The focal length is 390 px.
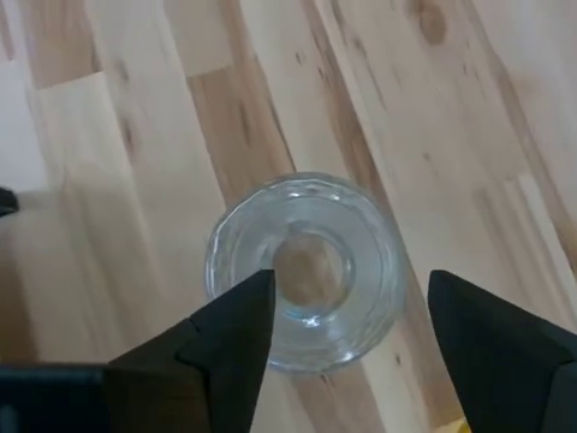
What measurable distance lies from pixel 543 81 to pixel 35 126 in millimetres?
301

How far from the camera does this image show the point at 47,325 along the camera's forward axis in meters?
0.21

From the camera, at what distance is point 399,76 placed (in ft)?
0.75

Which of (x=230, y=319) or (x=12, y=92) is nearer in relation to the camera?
(x=230, y=319)

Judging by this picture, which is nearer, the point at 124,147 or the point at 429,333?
the point at 429,333

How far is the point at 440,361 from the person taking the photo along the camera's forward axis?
205 millimetres

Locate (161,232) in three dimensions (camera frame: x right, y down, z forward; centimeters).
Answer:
(-6.9, 0.9, 21.9)

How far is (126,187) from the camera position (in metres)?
0.22

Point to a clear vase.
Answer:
(303, 270)

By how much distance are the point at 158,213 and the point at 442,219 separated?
0.525 ft

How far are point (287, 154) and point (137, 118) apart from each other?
88 millimetres

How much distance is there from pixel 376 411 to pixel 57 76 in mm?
259

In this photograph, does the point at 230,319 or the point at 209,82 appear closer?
the point at 230,319

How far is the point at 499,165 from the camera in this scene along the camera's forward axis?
220 mm

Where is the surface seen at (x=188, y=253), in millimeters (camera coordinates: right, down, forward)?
(-54, 20, 217)

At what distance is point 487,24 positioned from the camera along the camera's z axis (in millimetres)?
234

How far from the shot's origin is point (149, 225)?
0.22m

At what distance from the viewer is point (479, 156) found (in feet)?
0.73
